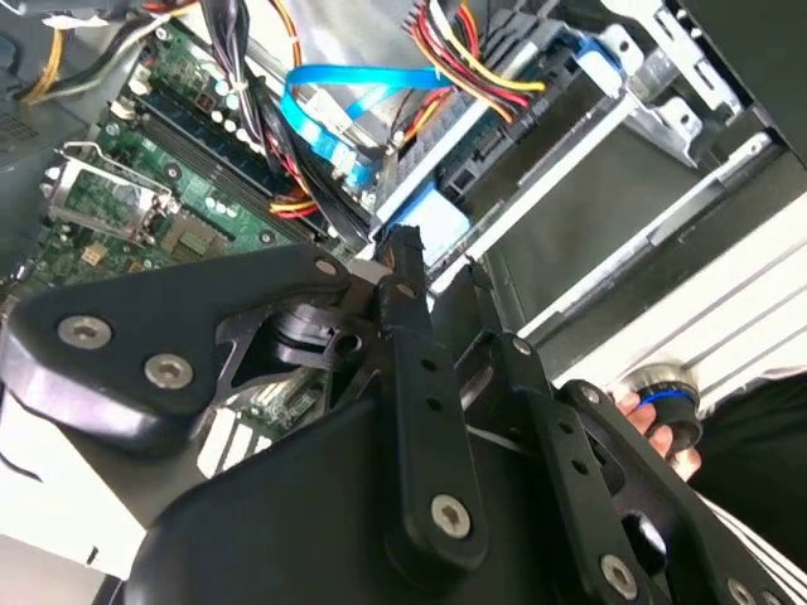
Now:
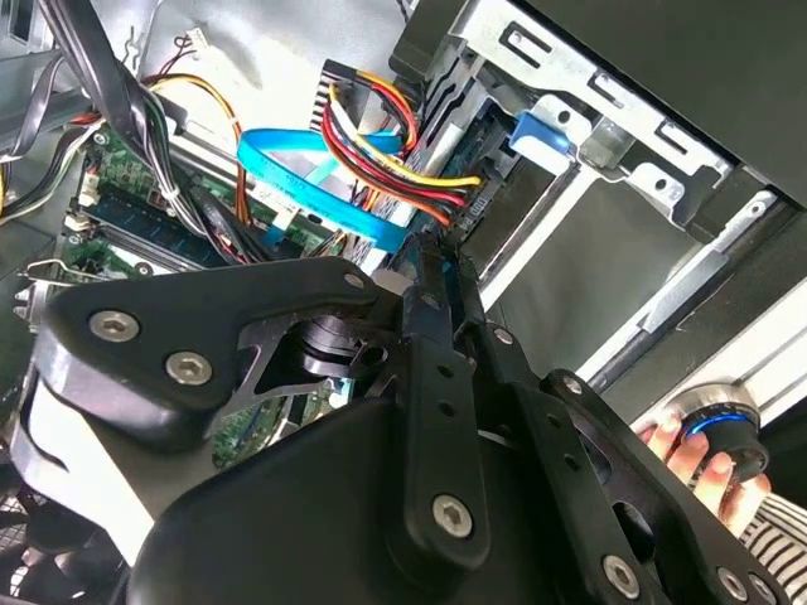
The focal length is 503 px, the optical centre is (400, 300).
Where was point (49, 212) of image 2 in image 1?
[89, 100]
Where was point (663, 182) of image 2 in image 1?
[687, 117]
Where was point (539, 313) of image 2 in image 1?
[542, 254]
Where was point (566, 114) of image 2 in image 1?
[626, 44]
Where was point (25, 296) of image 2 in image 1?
[55, 175]
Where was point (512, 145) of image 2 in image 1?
[577, 60]
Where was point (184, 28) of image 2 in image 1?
out of view
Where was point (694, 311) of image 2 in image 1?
[694, 227]
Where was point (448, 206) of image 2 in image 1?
[514, 105]
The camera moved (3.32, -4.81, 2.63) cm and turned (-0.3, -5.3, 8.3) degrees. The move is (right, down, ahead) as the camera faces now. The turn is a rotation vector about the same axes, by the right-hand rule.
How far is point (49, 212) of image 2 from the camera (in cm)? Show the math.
Match in image 1: (89, 100)
Lens distortion: small
With the camera's turn undone = (89, 100) rotated by (0.3, 5.3, -8.3) degrees = (125, 149)
Parallax in x = 125 − 49 = 76 px
Pixels from centre = 125 − 400 = -275 px
Depth = (focal length × move right − pixels from centre × move ahead) ÷ parallax = (503 × 3.32 − (-275) × 2.63) ÷ 76 = (1669.96 − (-723.25)) ÷ 76 = 2393.21 ÷ 76 = 31.5 cm
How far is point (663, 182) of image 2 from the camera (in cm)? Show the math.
Match in image 1: (687, 117)
Lens distortion: small
With the camera's turn undone = (687, 117) rotated by (0.3, 5.3, -8.3) degrees = (721, 58)
Parallax in y = 58 − 182 = -124 px
Pixels from centre = 58 − 300 = -242 px
Depth = (focal length × move down − pixels from centre × move ahead) ÷ parallax = (503 × (-4.81) − (-242) × 2.63) ÷ (-124) = (-2419.43 − (-636.46)) ÷ (-124) = -1782.97 ÷ (-124) = 14.4 cm
